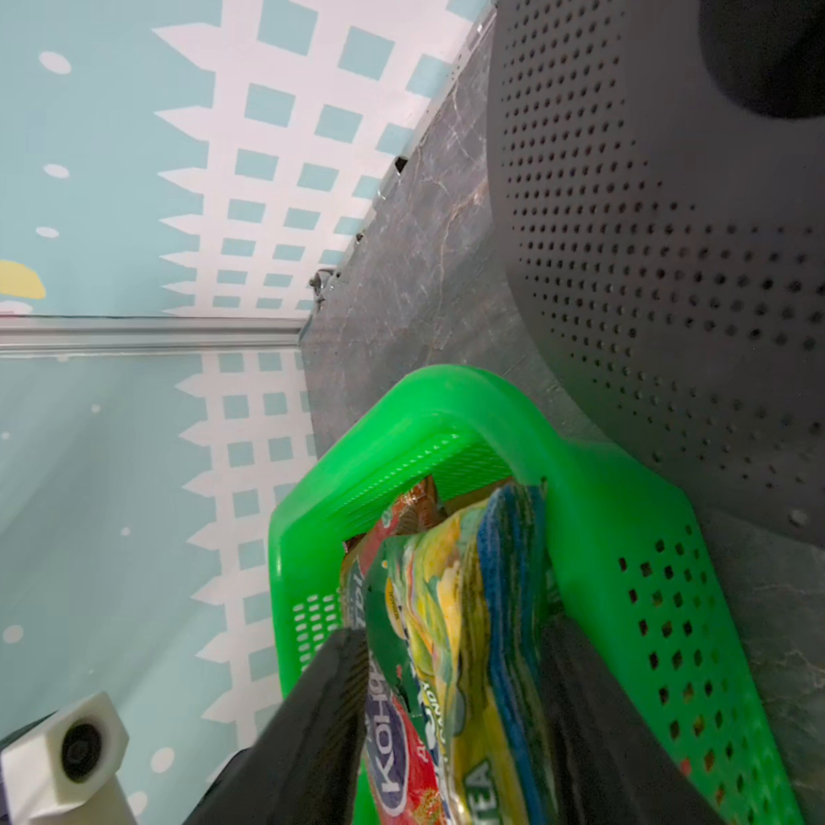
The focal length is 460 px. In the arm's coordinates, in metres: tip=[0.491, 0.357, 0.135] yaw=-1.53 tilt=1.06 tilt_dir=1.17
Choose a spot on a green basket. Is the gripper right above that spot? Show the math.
Green basket: at (664, 588)
Spot straight below the gripper: (655, 586)
Gap right in the picture ≈ 0.003 m
Gap up in the picture ≈ 0.000 m
Picture right, in the arm's axes = (cos(yaw), sin(yaw)) = (cos(-1.53), sin(-1.53)) = (0.041, -0.999)
Picture up, in the arm's axes = (-sin(yaw), cos(yaw)) = (0.999, 0.041)
Move = gap right * picture right + gap up * picture up = 0.003 * (0.041, -0.999) + 0.000 * (0.999, 0.041) = (0.000, -0.003) m
Target = tip + move = (0.491, 0.357) + (0.000, -0.003) = (0.491, 0.354) m
Distance to move = sqrt(0.000^2 + (-0.003)^2) = 0.003 m
Lined up (within 0.02 m)? 0.003 < 0.02, so yes
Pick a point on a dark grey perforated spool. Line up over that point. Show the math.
Dark grey perforated spool: at (824, 304)
Spot straight below the gripper: (655, 586)
Gap right in the picture ≈ 0.039 m
Gap up in the picture ≈ 0.068 m
Picture right, in the arm's axes = (cos(yaw), sin(yaw)) = (cos(-1.53), sin(-1.53)) = (0.041, -0.999)
Picture up, in the arm's axes = (-sin(yaw), cos(yaw)) = (0.999, 0.041)
Move = gap right * picture right + gap up * picture up = 0.039 * (0.041, -0.999) + 0.068 * (0.999, 0.041) = (0.070, -0.036) m
Target = tip + move = (0.491, 0.357) + (0.070, -0.036) = (0.561, 0.321) m
Distance to move = sqrt(0.070^2 + (-0.036)^2) = 0.079 m
Lined up already (within 0.02 m)? 0.079 >= 0.02, so no
